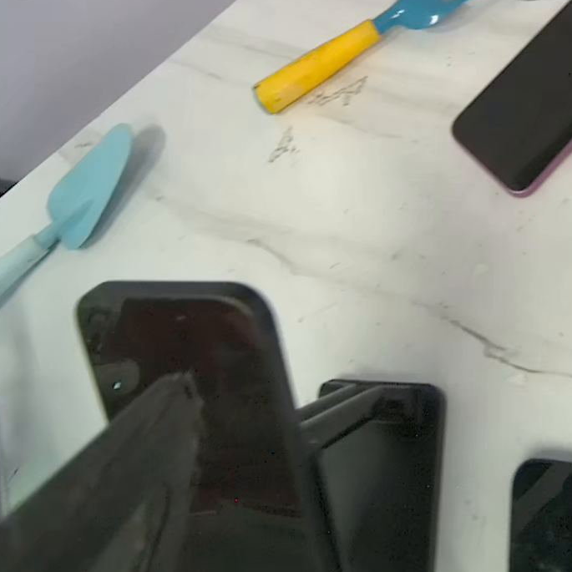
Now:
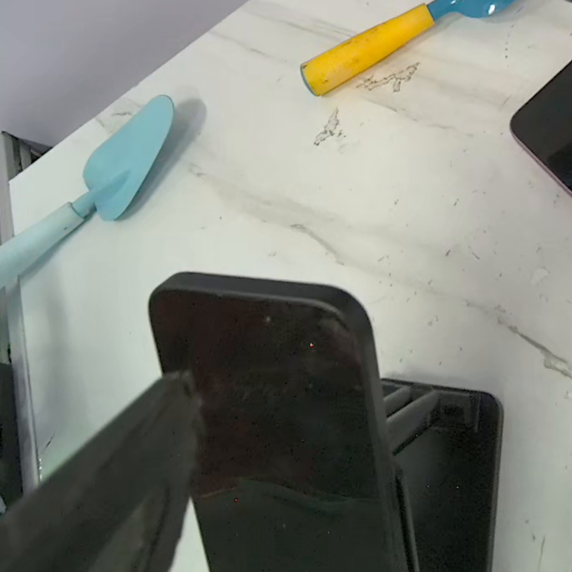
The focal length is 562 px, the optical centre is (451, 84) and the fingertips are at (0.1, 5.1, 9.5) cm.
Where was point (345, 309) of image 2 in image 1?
[247, 301]
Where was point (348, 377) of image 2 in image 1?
[254, 369]
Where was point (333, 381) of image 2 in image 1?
[241, 376]
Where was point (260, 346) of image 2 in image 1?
[174, 346]
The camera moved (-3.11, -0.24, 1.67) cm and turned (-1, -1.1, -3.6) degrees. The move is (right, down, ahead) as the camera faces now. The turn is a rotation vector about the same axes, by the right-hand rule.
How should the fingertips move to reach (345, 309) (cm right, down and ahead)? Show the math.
Same point in image 1: (247, 301)
Lens distortion: small
Without the rotation = (247, 301) rotated by (1, 1.1, 3.6) degrees = (248, 276)
Shift in x = 248 - 345 = -97 px
Pixels from centre = 248 - 451 = -203 px
Depth = (focal length * move right - pixels from centre * move ahead) / shift = (562 * (-3.11) - (-203) * 1.67) / (-97) = (-1747.82 - (-339.01)) / (-97) = -1408.81 / (-97) = 14.5 cm
Right of the camera ≈ -2.8 cm
Down from the camera ≈ 5.4 cm
From the fingertips = (right, down, depth) - fingertips = (-2.8, 5.4, 14.5) - (0.1, 5.1, 9.5) = (-2.9, 0.3, 5.0) cm
Between the fingers? no
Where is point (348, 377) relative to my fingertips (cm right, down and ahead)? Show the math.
Same point in image 1: (254, 369)
Lens distortion: small
Without the rotation = (254, 369) rotated by (1, 1.1, 3.6) degrees = (251, 343)
Shift in x = 251 - 348 = -97 px
Pixels from centre = 251 - 451 = -200 px
Depth = (focal length * move right - pixels from centre * move ahead) / shift = (562 * (-3.11) - (-200) * 1.67) / (-97) = (-1747.82 - (-334)) / (-97) = -1413.82 / (-97) = 14.6 cm
Right of the camera ≈ -2.7 cm
Down from the camera ≈ 7.1 cm
From the fingertips = (right, down, depth) - fingertips = (-2.7, 7.1, 14.6) - (0.1, 5.1, 9.5) = (-2.8, 2.0, 5.1) cm
Between the fingers? no
